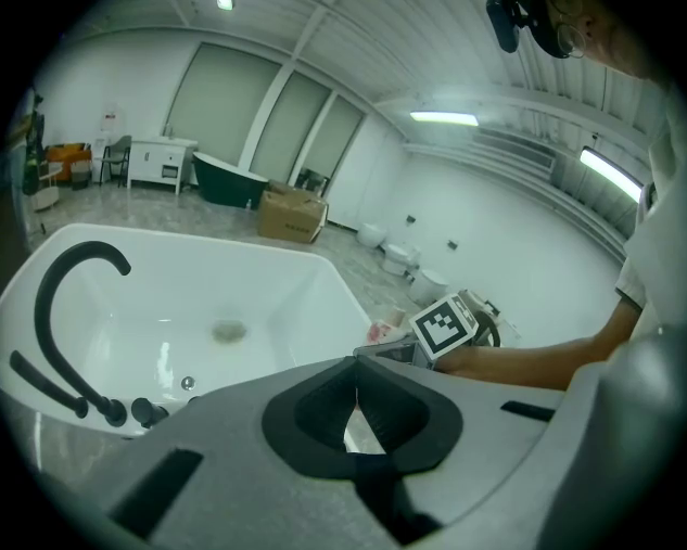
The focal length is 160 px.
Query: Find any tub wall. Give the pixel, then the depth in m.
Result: (269, 297), 0.91 m
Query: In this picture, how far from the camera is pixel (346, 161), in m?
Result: 3.25 m
